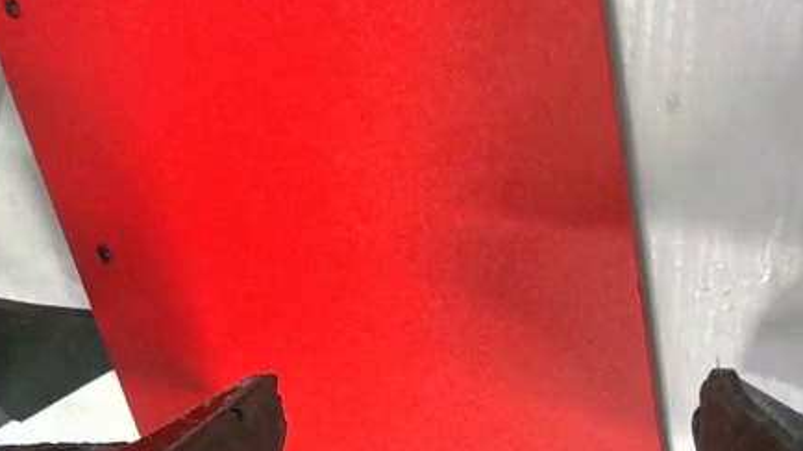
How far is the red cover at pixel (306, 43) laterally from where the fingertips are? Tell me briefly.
Should be 0.043 metres left.
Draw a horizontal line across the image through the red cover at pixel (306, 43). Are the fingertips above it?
No.
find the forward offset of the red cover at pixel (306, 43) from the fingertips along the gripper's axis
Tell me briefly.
Still 0.083 metres.
